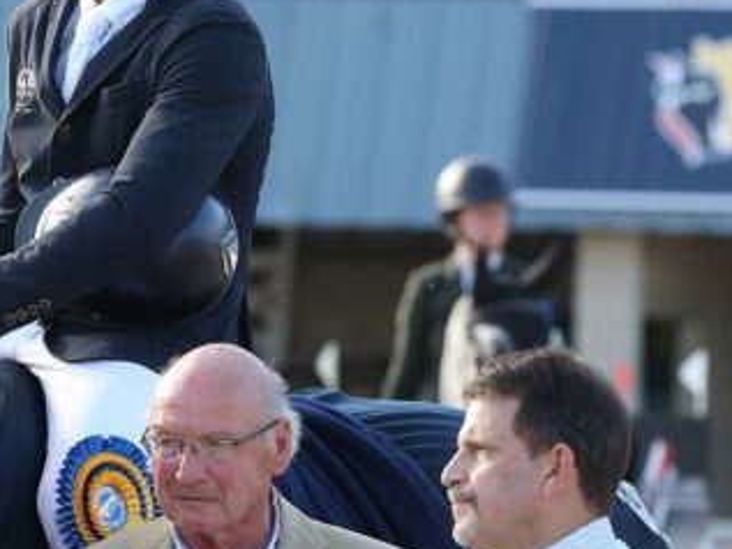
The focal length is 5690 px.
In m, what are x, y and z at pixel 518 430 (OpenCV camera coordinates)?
(0.20, 0.21, 7.60)

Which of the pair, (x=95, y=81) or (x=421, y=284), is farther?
(x=421, y=284)

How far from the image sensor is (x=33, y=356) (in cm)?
1015

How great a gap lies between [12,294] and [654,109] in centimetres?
3295

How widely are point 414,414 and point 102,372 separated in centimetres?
151

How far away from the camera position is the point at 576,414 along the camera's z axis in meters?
7.61

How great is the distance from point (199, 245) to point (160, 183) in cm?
31

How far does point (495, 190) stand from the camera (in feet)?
67.5

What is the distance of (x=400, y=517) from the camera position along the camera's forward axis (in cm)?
1036

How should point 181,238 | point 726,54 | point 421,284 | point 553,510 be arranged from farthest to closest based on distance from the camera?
point 726,54 > point 421,284 > point 181,238 > point 553,510

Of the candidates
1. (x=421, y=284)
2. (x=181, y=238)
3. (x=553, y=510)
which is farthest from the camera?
(x=421, y=284)

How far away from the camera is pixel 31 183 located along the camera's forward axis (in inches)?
405

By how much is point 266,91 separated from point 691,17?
32.3 m

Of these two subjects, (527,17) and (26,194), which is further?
(527,17)

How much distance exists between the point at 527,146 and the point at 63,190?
1288 inches

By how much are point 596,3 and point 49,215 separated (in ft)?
109

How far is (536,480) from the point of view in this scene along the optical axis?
24.9ft

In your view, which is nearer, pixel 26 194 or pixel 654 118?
pixel 26 194

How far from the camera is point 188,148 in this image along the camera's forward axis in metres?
9.54

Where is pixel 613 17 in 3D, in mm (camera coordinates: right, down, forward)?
(1842, -1921, 42566)

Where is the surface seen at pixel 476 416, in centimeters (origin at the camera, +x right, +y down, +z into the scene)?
(15, 19, 770)

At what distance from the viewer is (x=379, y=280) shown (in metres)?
52.0

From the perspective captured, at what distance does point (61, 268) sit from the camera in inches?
368
